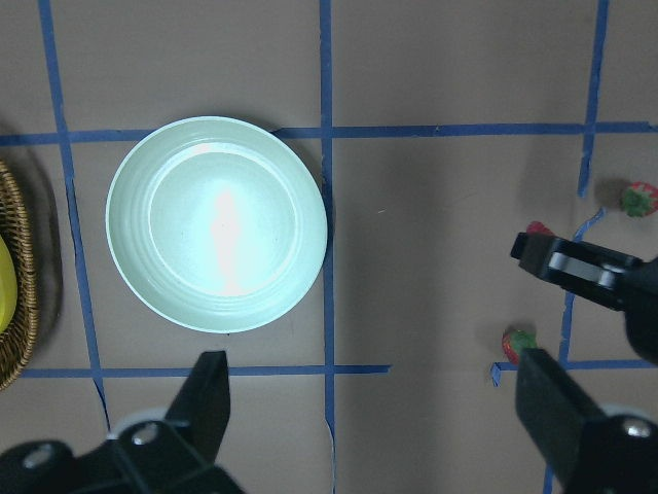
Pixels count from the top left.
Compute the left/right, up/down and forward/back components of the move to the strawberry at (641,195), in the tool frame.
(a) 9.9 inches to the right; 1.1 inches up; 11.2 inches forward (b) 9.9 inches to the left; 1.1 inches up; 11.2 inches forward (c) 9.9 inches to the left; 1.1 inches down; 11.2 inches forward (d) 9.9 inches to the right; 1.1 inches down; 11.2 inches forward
a
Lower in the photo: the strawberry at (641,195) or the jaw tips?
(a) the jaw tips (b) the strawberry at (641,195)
a
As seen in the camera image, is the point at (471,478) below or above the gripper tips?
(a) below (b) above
a
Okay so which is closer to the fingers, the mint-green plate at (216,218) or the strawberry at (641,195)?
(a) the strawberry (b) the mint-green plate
b
